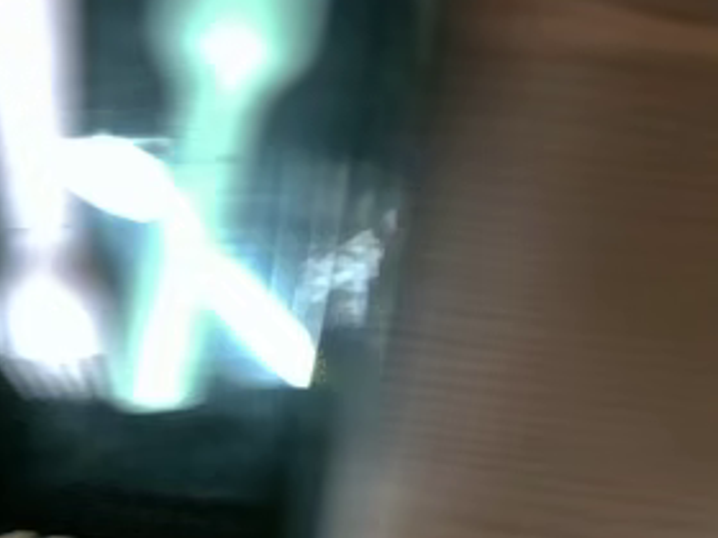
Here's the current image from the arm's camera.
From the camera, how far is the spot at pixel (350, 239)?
23.0 cm
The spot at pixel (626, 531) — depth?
28.2 cm
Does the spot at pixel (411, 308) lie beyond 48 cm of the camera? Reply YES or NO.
NO
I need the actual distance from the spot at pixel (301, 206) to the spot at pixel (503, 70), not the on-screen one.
6.4 cm
